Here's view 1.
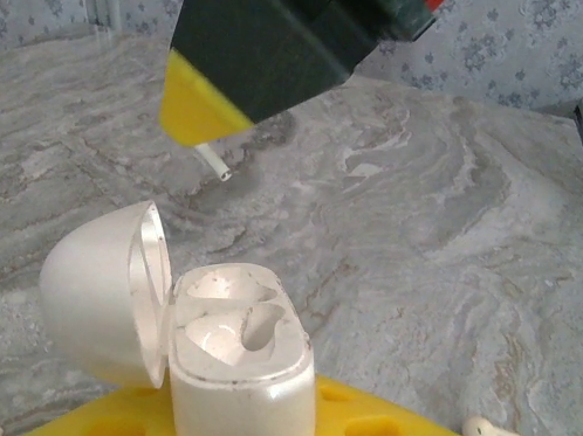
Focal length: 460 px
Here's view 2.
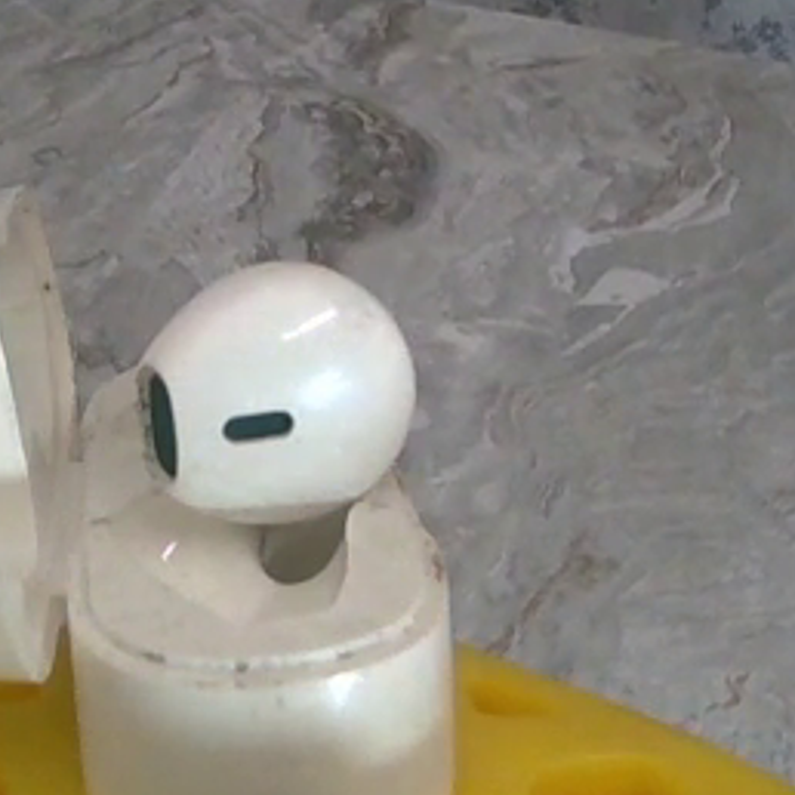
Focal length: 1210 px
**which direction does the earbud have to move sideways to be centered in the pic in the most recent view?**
right

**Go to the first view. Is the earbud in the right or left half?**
right

